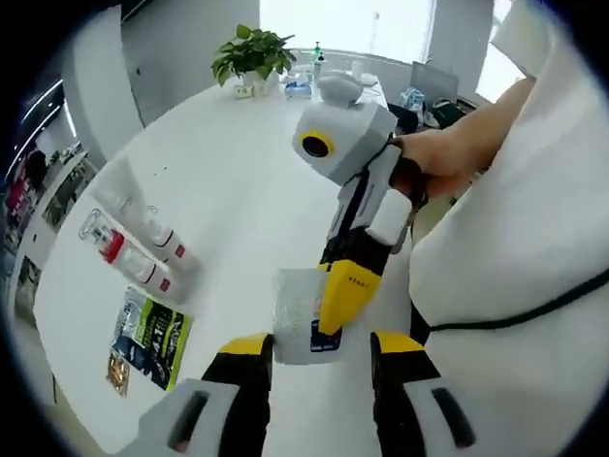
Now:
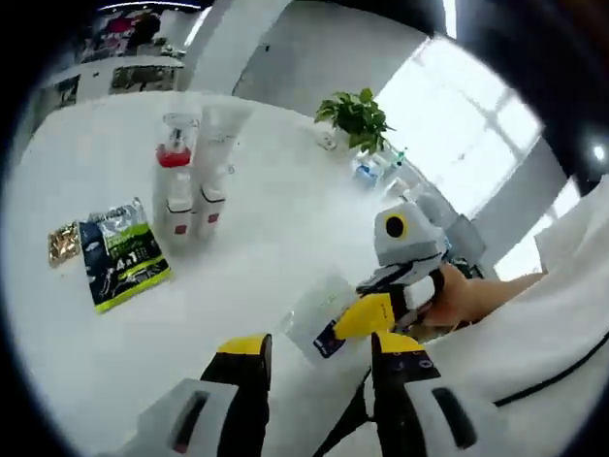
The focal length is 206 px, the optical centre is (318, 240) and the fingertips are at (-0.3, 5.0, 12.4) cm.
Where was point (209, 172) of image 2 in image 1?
[142, 226]
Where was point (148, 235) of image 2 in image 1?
[155, 305]
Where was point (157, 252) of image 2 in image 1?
[169, 312]
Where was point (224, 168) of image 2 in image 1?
[148, 214]
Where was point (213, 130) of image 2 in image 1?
[116, 199]
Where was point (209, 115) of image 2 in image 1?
[102, 194]
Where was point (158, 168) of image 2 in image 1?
[111, 264]
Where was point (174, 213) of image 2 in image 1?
[148, 282]
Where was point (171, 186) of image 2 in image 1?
[128, 268]
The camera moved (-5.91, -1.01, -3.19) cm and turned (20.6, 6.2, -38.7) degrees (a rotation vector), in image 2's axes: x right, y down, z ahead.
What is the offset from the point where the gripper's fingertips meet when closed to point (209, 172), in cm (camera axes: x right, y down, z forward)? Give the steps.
In image 1: (142, 226)
Lens distortion: too large to triangulate
Estimated depth ≈ 20.8 cm
Right of the camera ≈ -12.8 cm
Down from the camera ≈ -8.1 cm
Offset = (right, down, depth) - fingertips = (-12.8, -8.1, 20.8) - (-0.3, 5.0, 12.4) = (-12.5, -13.1, 8.4) cm
Would the fingertips close on that exact spot? no
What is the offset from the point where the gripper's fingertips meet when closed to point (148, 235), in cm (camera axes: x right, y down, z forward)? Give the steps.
In image 1: (155, 305)
Lens distortion: too large to triangulate
Estimated depth ≈ 20.2 cm
Right of the camera ≈ -22.3 cm
Down from the camera ≈ -0.8 cm
Offset = (right, down, depth) - fingertips = (-22.3, -0.8, 20.2) - (-0.3, 5.0, 12.4) = (-22.0, -5.8, 7.8) cm
Would the fingertips close on that exact spot? no
